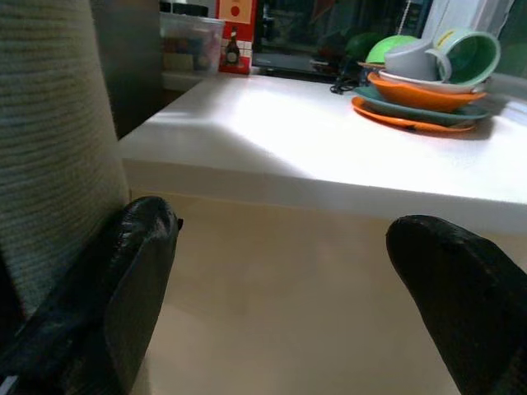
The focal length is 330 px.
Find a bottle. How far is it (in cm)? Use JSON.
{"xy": [231, 51], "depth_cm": 79.8}
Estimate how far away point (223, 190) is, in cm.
31.3
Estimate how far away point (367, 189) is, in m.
0.309
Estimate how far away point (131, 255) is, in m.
0.065
